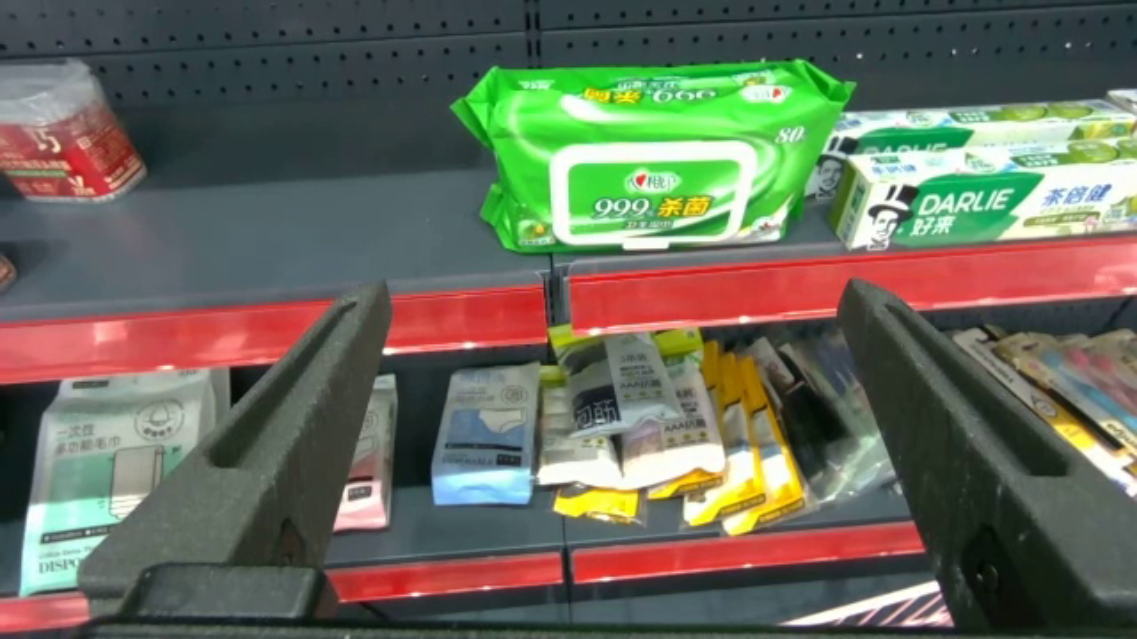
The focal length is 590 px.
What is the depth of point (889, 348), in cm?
10.8
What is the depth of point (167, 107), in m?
0.54
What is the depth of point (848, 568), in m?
0.64
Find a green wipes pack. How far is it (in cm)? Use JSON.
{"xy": [658, 157], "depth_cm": 27.2}
